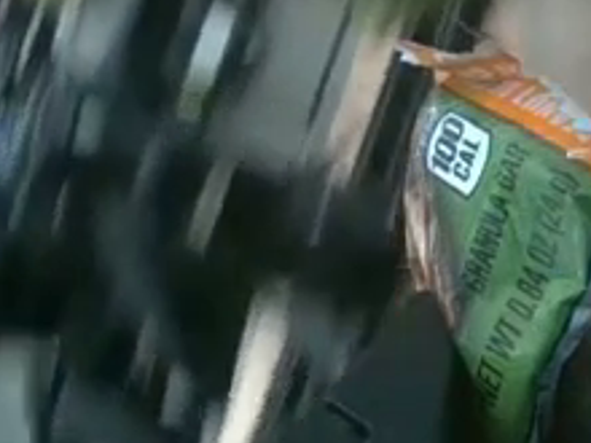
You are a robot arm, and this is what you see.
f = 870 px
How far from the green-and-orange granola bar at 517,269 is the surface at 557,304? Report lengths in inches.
0.2in
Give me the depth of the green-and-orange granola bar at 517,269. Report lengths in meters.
0.083m
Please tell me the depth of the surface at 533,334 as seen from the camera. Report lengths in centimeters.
8.2cm
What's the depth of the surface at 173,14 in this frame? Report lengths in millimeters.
977mm
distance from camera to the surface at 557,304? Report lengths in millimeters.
80mm
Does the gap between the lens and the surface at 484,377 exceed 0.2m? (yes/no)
No
